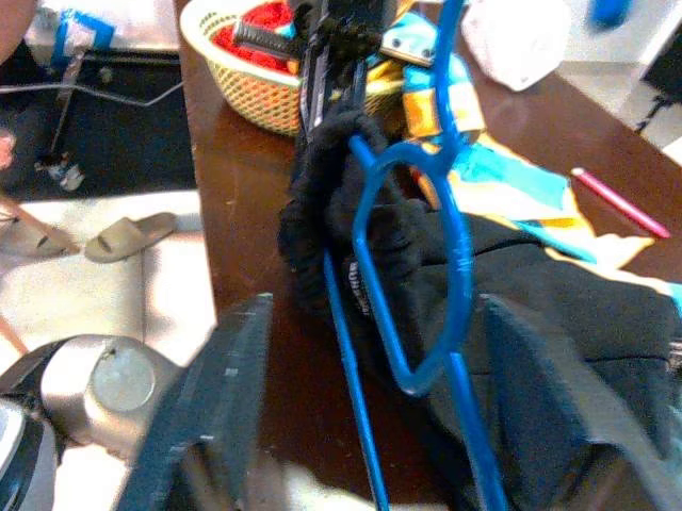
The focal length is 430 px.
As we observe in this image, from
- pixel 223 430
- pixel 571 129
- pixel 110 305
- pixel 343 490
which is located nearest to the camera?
pixel 223 430

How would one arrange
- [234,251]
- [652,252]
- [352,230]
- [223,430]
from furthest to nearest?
1. [652,252]
2. [234,251]
3. [352,230]
4. [223,430]

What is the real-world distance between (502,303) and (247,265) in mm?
268

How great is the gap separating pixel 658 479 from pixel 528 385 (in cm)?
2.6

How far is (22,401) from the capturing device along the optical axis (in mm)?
311

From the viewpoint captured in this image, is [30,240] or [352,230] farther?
[30,240]

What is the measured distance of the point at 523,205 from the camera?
16.13 inches

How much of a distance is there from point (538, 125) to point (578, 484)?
2.043 feet

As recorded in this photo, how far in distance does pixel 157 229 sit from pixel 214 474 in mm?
1304

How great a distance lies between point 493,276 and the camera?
0.268m

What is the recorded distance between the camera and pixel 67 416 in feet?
1.069

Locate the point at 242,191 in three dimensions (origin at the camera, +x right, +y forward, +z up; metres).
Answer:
(-0.090, 0.402, 0.052)

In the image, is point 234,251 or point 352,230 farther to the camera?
point 234,251

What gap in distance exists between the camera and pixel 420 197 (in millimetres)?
432

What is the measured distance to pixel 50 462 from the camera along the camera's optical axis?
291 mm

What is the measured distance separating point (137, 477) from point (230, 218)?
0.327 metres

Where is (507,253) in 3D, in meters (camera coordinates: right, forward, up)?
(0.113, 0.288, -0.005)

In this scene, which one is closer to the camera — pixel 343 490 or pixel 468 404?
pixel 468 404

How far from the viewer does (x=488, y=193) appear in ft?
1.353

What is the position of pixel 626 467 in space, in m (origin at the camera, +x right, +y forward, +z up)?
(0.043, 0.064, -0.033)

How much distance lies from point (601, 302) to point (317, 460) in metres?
0.189

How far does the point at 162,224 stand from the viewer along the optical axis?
1279 mm

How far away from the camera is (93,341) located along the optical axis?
0.354 metres
